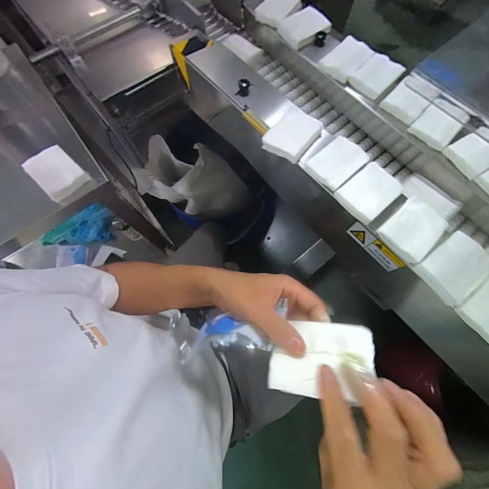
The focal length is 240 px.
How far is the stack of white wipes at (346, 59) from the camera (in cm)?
51.2
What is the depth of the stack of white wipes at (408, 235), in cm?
38.5
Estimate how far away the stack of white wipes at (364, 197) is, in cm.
40.8
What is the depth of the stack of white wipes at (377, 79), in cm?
49.8
